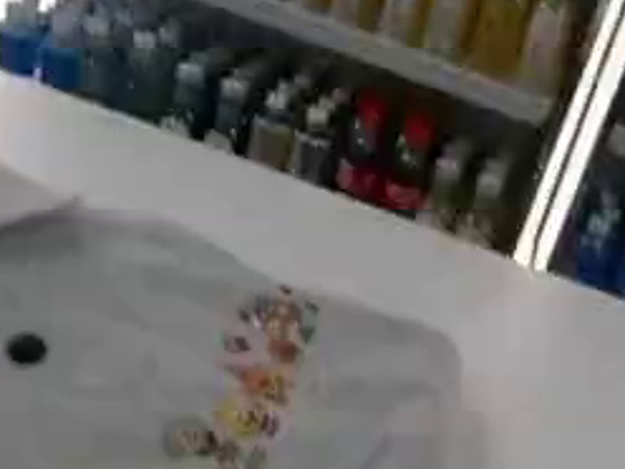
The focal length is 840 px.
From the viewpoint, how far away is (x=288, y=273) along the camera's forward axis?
0.453m

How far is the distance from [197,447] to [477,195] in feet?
3.438

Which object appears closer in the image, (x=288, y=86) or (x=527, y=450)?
(x=527, y=450)

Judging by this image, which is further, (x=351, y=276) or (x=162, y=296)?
(x=351, y=276)

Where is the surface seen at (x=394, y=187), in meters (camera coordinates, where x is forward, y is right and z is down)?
(1.323, 0.131, -0.072)

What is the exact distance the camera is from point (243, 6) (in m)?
1.304

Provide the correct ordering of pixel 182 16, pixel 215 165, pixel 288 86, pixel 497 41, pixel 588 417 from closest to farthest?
1. pixel 588 417
2. pixel 215 165
3. pixel 497 41
4. pixel 288 86
5. pixel 182 16

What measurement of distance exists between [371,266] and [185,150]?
15.4cm

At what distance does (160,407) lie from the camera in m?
0.306

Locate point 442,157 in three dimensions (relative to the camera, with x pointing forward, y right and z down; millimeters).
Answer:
(1332, 208, -122)

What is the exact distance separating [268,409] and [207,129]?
114.0 cm

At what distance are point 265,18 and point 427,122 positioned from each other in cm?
28.1

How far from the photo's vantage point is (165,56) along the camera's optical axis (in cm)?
140.6

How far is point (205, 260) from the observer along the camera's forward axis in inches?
14.79

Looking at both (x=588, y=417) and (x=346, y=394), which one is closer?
(x=346, y=394)

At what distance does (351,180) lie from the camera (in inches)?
52.69

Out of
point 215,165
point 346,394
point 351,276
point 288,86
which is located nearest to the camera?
point 346,394

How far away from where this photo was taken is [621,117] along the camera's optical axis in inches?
45.77

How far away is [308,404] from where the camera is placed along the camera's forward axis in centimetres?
32.7

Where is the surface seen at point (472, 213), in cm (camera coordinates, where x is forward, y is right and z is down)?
(130.1, 25.2, -3.4)

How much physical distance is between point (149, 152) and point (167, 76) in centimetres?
89.6

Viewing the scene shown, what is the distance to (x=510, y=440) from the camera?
0.365 meters

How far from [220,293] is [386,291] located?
0.414 ft
